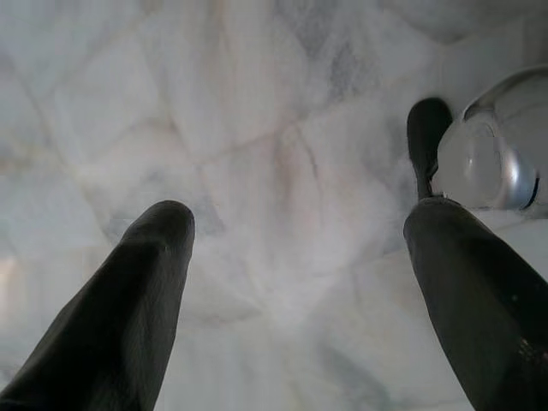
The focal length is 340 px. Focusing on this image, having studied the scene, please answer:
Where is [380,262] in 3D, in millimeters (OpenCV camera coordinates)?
(190, 100, 608)

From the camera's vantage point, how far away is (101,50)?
24.46 inches

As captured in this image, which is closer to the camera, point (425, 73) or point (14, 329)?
point (425, 73)

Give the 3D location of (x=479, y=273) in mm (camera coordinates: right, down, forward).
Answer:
(40, 13, 67)

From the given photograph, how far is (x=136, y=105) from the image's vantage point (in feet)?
2.073

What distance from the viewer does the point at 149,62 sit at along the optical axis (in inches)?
23.91

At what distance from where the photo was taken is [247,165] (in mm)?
620

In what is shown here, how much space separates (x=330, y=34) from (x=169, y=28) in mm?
274

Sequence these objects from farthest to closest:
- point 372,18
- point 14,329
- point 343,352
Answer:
point 14,329, point 343,352, point 372,18

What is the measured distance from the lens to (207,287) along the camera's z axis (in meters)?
0.692

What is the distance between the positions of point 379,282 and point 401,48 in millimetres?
392

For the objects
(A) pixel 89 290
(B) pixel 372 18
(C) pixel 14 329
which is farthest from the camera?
(C) pixel 14 329

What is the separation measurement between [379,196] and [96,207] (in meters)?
0.572

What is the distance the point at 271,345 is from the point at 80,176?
53.1cm

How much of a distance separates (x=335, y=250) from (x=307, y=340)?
0.192 meters

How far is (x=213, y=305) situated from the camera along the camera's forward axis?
69.8 cm

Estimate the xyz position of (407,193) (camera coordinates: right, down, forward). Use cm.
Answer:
(22.5, -2.0, 57.6)

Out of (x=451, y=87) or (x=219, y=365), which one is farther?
(x=219, y=365)

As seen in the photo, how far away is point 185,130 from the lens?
628mm

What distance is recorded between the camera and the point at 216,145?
62.3cm

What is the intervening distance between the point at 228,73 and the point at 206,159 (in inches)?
6.14

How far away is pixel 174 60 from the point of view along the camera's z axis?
1.965 feet

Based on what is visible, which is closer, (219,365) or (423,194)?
(423,194)
